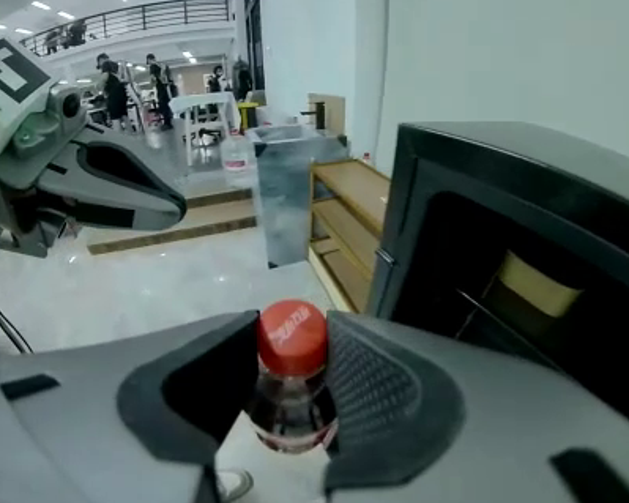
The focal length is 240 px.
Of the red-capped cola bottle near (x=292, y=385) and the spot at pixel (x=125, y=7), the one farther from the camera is the spot at pixel (x=125, y=7).
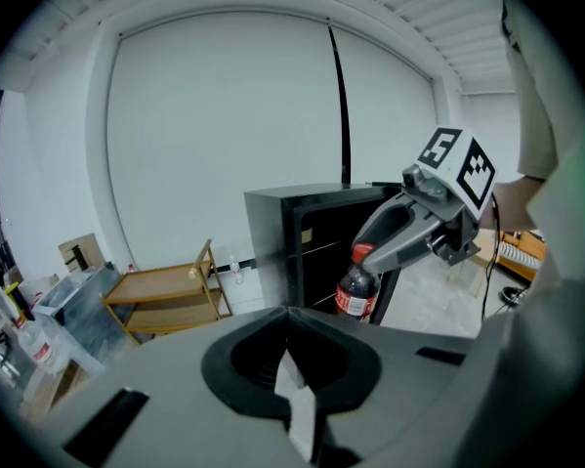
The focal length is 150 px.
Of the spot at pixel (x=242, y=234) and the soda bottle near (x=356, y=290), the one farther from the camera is the spot at pixel (x=242, y=234).
